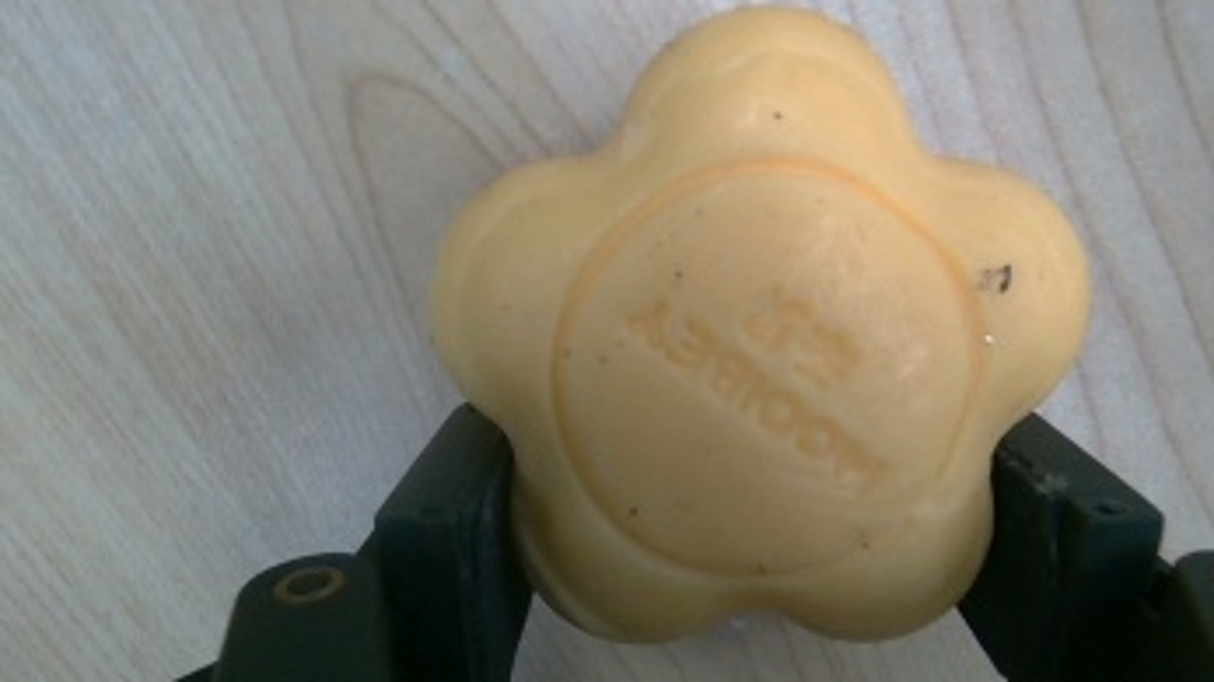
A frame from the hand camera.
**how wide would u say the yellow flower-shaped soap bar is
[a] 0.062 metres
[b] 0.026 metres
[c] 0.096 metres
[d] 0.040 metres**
[a] 0.062 metres

